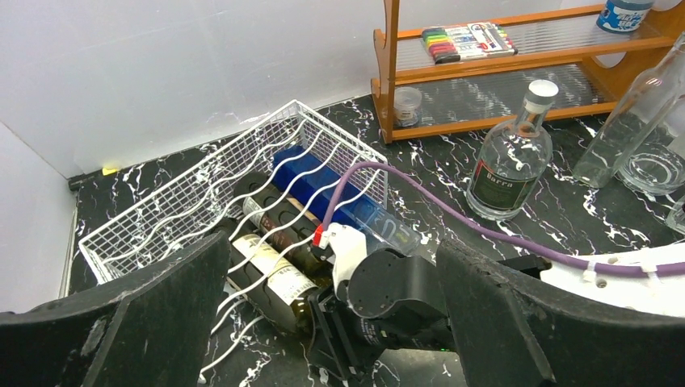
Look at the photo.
The gripper must shift which way to line up with the blue bottle at pixel (363, 215), left or right?
For the blue bottle at pixel (363, 215), it's right.
How far off is the dark bottle at pixel (277, 297) from the hand's fingertips? Use inches.
About 12.3 in.
Work out how far the blue bottle at pixel (363, 215) is from the camera's viewpoint. Use inches.
Roughly 20.6 in.
